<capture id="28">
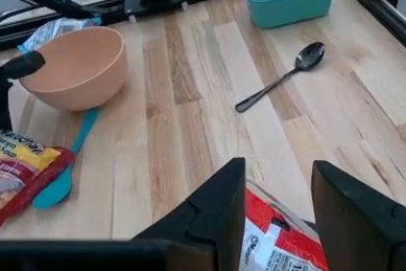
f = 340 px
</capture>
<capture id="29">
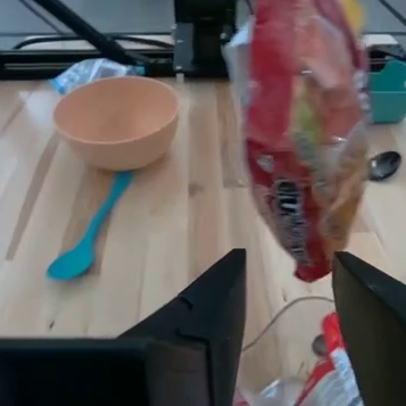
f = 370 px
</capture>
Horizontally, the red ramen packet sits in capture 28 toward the left.
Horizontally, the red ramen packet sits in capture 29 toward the right.
